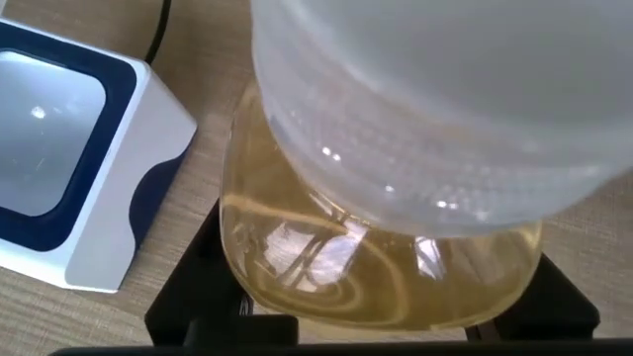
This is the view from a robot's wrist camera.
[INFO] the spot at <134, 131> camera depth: 142 millimeters
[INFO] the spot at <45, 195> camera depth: 135 millimeters
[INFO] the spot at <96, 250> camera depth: 143 millimeters
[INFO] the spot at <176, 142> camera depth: 178 millimeters
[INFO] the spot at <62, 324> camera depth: 174 millimeters
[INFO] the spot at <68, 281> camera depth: 134 millimeters
